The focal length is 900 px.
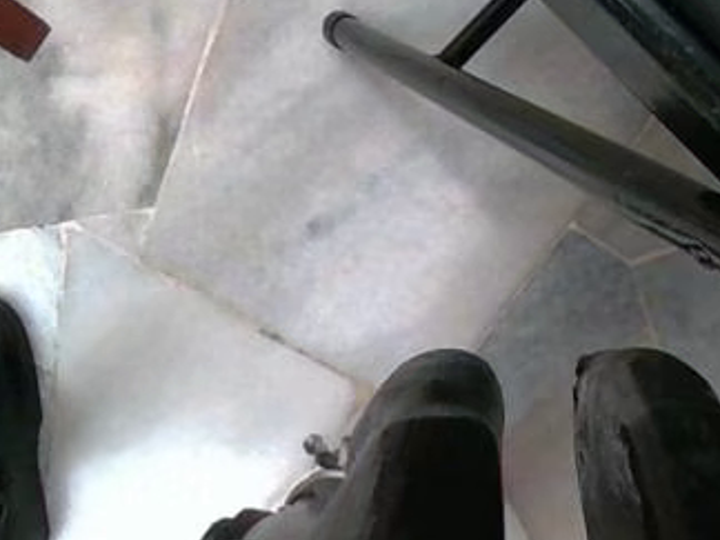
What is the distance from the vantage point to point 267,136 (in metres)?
0.654

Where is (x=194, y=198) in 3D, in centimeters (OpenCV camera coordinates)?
(-11.5, -4.9, 66.2)

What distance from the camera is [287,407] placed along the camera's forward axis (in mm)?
658

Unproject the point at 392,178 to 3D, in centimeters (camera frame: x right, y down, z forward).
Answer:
(2.4, -6.4, 64.7)

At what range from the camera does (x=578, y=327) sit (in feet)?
2.083

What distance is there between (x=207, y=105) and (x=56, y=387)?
0.229 metres

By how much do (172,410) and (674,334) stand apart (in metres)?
0.367

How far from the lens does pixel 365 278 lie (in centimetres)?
65.2

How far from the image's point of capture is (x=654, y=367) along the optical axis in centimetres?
8.9

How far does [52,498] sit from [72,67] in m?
0.306

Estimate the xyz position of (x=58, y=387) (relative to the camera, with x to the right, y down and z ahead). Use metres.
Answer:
(-0.213, 0.085, 0.676)

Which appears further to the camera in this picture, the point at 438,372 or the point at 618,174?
the point at 618,174

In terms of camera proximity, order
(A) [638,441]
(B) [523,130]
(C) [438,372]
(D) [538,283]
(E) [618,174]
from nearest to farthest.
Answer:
(A) [638,441] < (C) [438,372] < (E) [618,174] < (B) [523,130] < (D) [538,283]

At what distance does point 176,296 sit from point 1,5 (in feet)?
1.029

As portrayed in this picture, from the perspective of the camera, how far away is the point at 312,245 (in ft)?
2.149

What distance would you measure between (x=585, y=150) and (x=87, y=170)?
466 mm

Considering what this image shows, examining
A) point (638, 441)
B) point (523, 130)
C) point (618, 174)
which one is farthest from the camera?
point (523, 130)

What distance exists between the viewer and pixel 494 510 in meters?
0.072

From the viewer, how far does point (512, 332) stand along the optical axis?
641mm

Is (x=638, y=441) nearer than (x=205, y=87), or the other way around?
(x=638, y=441)

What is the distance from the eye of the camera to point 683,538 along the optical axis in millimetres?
62

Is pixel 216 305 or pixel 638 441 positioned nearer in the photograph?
pixel 638 441

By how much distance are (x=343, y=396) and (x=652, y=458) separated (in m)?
0.591
